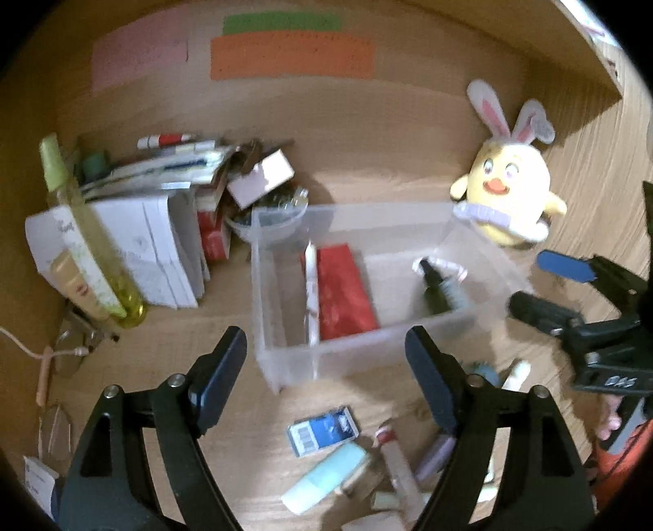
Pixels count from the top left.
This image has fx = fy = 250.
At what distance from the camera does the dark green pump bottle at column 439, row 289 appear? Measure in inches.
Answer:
The camera is 9.4 in from the dark green pump bottle at column 439, row 289.
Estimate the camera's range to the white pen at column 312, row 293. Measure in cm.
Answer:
Somewhere near 23.4 cm.
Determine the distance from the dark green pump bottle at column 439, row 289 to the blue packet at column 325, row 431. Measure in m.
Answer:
Somewhere around 0.173 m.
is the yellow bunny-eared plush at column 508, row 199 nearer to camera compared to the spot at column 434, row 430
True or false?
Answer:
false
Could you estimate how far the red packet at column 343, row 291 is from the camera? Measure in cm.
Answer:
It's roughly 25.0 cm from the lens.
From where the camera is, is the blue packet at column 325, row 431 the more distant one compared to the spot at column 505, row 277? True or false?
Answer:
false
